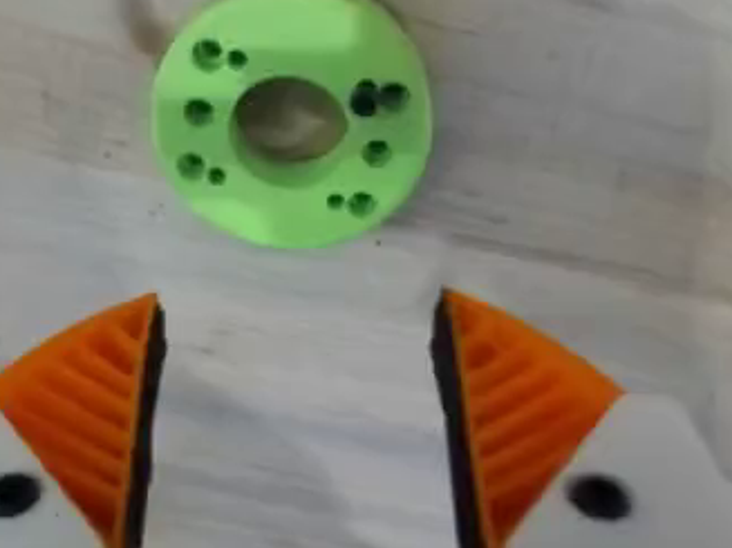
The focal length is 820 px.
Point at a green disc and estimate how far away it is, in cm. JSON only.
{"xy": [289, 81], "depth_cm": 26.6}
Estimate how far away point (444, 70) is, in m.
0.261
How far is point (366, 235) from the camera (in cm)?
29.8
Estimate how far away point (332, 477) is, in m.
0.372
